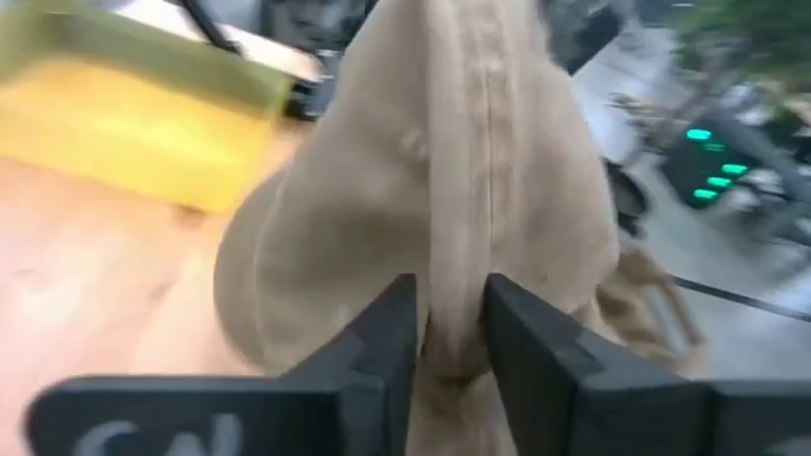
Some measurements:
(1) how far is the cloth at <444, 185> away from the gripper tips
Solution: 2.9 centimetres in a straight line.
